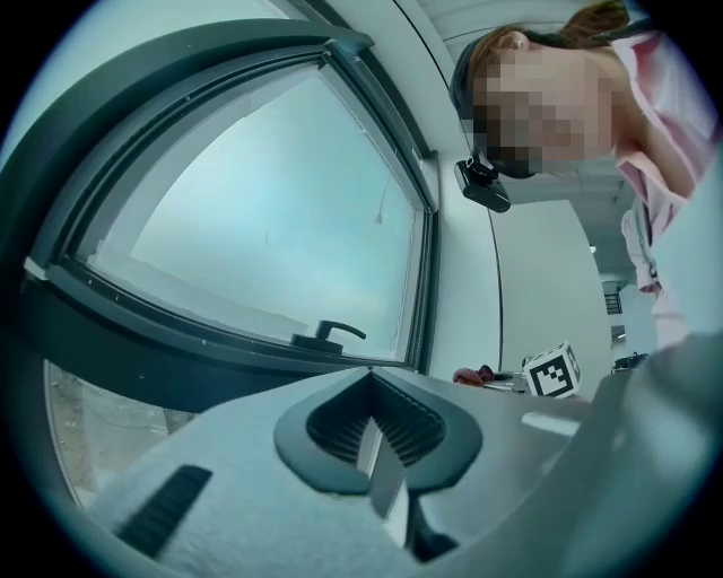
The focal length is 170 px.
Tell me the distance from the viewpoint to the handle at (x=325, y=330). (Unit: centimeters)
32.4 cm
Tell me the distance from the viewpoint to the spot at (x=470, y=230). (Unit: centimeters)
73.1 cm
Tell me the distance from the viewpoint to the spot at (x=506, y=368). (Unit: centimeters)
46.8 cm
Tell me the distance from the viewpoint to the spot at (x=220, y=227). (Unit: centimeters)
20.5 cm
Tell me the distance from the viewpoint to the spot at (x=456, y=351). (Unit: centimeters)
58.1 cm
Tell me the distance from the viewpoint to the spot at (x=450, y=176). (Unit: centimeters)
92.6 cm
